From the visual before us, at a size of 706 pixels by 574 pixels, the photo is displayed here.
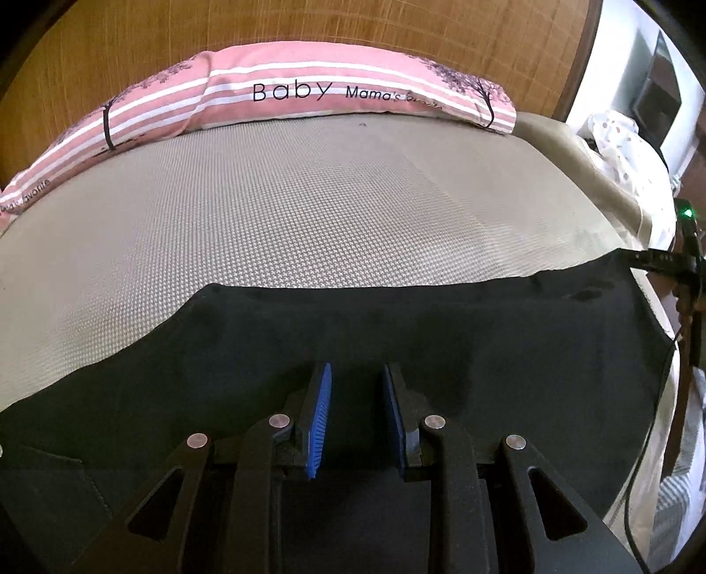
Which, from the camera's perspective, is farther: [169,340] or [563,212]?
[563,212]

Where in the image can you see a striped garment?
[670, 507]

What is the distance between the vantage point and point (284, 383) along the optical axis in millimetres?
117

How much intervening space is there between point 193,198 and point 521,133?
2.288 feet

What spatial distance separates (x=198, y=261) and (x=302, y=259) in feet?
0.23

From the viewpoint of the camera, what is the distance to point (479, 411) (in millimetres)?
117

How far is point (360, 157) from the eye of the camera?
0.799 ft

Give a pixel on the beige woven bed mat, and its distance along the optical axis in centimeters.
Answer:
(308, 212), 18.9 centimeters

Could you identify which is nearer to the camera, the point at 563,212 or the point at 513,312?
the point at 513,312

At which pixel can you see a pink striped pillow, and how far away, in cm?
(308, 97), 25.6 cm

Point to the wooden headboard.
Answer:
(353, 26)

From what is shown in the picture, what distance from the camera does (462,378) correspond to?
125 millimetres

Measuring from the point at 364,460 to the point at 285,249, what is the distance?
0.13 meters

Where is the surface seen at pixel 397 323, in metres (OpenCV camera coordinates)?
(0.023, 0.013, 0.140)

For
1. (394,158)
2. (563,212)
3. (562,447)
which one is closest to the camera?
(562,447)

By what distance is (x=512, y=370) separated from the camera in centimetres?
12.8

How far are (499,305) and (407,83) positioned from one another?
328 mm

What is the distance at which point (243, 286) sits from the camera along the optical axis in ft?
0.47

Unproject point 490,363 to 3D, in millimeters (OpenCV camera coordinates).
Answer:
(73, 35, 129)

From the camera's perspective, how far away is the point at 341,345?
130 millimetres

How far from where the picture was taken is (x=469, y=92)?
331mm
